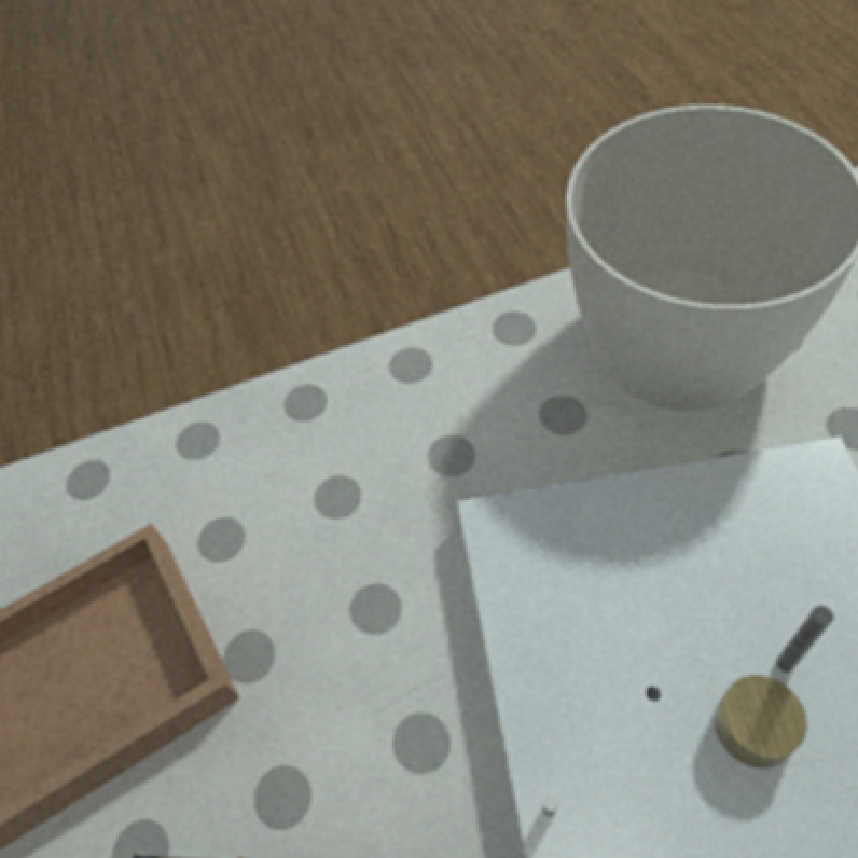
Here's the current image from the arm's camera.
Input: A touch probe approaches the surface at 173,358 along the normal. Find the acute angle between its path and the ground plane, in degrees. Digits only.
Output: 90
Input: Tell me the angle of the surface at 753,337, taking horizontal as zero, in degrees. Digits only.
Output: 86
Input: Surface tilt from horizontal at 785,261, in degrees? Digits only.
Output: 78
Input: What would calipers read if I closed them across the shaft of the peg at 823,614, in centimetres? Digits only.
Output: 0.6
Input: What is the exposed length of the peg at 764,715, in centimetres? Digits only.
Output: 1.5
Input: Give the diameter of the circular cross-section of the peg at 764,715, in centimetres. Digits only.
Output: 2.3
